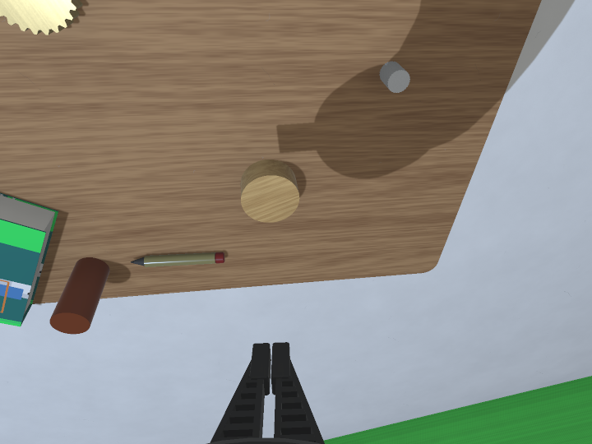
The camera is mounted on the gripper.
Find the depth of the cylinder near <269, 191>. Report lengths in centimetres.

I'd estimate 28.8 cm.

ok so the pen near <180, 259> and the cap near <395, 76>, which one is further away from the camera in this shot

The pen is the more distant one.

hey which is further back, point <578, 383> or point <478, 142>

Point <578, 383> lies farther out.

Point <471, 386> vs point <467, 122>, which is nearer the lens?

Point <467, 122> is nearer the lens.

